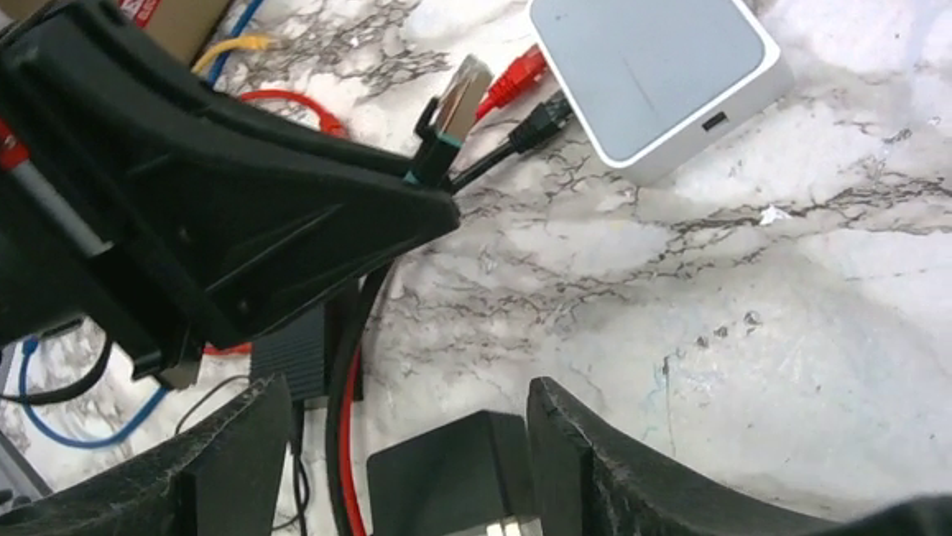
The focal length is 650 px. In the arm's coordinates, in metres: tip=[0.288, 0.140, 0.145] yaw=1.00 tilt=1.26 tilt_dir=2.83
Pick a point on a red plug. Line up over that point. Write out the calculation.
Red plug: pixel (526, 71)
Spot straight below the gripper: (637, 434)
Offset right in the picture: about -0.024 m
Offset up in the picture: about 0.164 m
Picture right, in the arm's axes = (cos(yaw), sin(yaw)) = (cos(1.00), sin(1.00)) = (0.540, 0.841)
Picture up, in the arm's axes = (-sin(yaw), cos(yaw)) = (-0.841, 0.540)
Move = offset right * picture right + offset up * picture up = -0.024 * (0.540, 0.841) + 0.164 * (-0.841, 0.540) = (-0.151, 0.068) m
New position = tip + move = (0.288, 0.140) + (-0.151, 0.068) = (0.137, 0.208) m
Distance to move = sqrt((-0.151)^2 + 0.068^2) = 0.166 m
Lined up before the move (within 0.02 m)? 0.166 >= 0.02, so no
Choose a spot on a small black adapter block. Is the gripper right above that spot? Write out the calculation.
Small black adapter block: pixel (456, 479)
Spot straight below the gripper: (637, 434)
Offset right in the picture: about -0.064 m
Offset up in the picture: about -0.015 m
Picture right, in the arm's axes = (cos(yaw), sin(yaw)) = (cos(1.00), sin(1.00)) = (0.540, 0.841)
Picture up, in the arm's axes = (-sin(yaw), cos(yaw)) = (-0.841, 0.540)
Move = offset right * picture right + offset up * picture up = -0.064 * (0.540, 0.841) + (-0.015) * (-0.841, 0.540) = (-0.022, -0.062) m
New position = tip + move = (0.288, 0.140) + (-0.022, -0.062) = (0.266, 0.078) m
Distance to move = sqrt((-0.022)^2 + (-0.062)^2) = 0.066 m
Lined up (within 0.02 m)? 0.066 >= 0.02, so no
